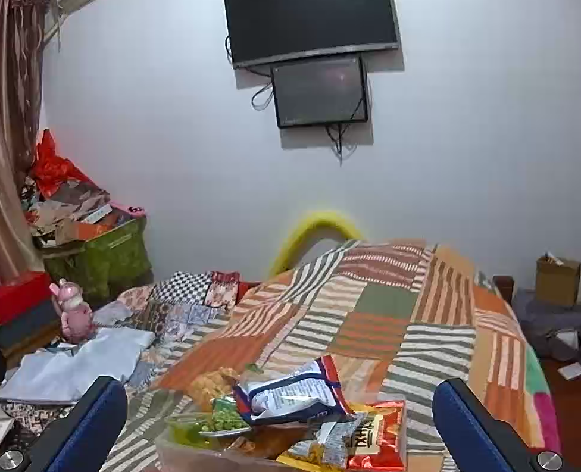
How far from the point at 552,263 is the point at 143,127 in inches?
80.10

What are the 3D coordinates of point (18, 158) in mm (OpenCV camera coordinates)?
(-1596, -517, 1720)

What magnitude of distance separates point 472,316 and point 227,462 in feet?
1.651

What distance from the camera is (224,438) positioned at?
31.9 centimetres

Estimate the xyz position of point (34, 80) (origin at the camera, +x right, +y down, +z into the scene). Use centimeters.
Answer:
(-155.5, -102.6, 173.3)

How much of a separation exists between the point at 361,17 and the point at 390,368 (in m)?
1.411

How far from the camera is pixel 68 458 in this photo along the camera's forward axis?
0.212ft

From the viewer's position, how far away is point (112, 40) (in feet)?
5.546

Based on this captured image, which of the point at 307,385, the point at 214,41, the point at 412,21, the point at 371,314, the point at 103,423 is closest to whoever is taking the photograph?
the point at 103,423

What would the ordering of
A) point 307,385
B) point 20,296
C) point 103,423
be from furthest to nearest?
1. point 20,296
2. point 307,385
3. point 103,423

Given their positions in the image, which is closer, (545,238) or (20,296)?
(20,296)

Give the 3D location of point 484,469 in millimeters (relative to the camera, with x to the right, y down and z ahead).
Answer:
(52, 59, 72)

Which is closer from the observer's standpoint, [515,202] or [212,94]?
[515,202]

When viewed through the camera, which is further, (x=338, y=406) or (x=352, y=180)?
(x=352, y=180)

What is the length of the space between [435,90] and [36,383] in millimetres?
1778

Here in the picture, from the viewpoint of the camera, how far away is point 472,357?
1.655ft

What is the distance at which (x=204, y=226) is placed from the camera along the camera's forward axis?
1.881m

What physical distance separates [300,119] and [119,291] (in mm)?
1042

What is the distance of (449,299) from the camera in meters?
0.672

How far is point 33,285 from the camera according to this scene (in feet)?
3.460

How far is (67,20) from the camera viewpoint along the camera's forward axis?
1705mm

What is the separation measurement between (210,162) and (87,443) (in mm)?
1780

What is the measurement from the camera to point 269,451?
30.0 centimetres
